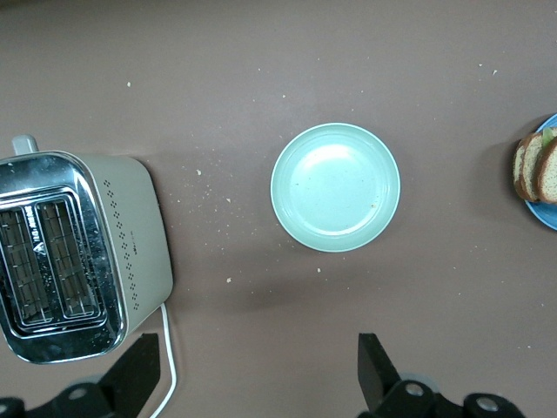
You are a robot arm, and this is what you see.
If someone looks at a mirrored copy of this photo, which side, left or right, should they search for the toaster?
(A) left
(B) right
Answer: B
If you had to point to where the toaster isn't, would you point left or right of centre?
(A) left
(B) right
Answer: B
